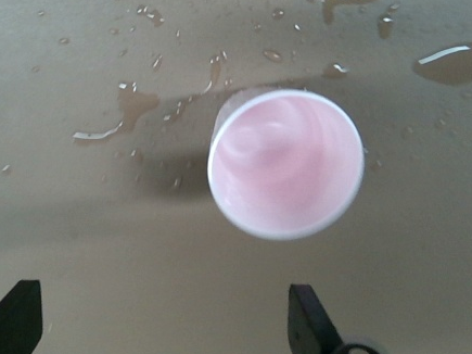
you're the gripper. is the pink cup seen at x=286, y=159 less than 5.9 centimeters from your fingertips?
no

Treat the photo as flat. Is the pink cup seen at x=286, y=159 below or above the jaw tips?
above

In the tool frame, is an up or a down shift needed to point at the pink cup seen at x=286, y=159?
up

